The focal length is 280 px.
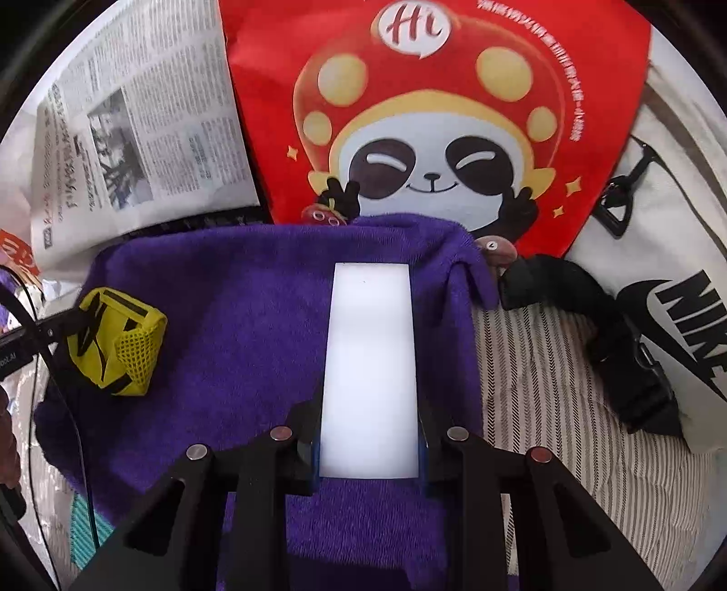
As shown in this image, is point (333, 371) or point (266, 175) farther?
point (266, 175)

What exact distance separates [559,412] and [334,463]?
14.2 centimetres

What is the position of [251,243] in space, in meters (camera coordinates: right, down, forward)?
(-0.079, -0.044, 0.174)

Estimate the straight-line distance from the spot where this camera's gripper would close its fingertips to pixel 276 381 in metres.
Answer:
0.058

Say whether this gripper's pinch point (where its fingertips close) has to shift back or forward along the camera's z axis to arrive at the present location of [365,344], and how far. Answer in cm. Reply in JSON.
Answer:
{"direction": "back", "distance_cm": 3.3}

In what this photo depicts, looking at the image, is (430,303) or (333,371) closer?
(333,371)

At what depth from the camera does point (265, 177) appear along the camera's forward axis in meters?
0.160

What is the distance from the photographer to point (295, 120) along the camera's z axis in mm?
125

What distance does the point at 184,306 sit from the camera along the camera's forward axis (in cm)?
17.7

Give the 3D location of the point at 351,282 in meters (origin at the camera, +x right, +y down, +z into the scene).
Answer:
(-0.007, -0.010, 0.109)

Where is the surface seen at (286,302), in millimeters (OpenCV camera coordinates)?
(-54, -4, 176)

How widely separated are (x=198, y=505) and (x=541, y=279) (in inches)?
8.42

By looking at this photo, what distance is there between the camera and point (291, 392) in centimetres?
14.5

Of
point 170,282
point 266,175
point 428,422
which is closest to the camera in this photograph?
point 428,422

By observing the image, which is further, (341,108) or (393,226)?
(393,226)

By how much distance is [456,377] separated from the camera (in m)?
0.123

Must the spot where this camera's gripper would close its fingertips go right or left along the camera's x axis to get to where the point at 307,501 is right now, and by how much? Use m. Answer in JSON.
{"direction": "left", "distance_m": 0.032}

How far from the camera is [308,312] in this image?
0.564 ft

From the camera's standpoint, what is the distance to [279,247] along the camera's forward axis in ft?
0.567

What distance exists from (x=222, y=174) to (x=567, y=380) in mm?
266

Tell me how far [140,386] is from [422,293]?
0.189 meters

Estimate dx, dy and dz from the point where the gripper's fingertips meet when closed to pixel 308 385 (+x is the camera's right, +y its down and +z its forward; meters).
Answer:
(-0.034, 0.005, 0.018)

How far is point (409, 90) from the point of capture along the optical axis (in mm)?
104

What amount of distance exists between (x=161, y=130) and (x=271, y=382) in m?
0.185

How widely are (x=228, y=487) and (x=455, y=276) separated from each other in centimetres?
13.9

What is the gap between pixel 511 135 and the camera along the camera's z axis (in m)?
0.110

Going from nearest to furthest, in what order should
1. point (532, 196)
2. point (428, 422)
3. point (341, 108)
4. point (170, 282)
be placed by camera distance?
point (428, 422) < point (341, 108) < point (532, 196) < point (170, 282)
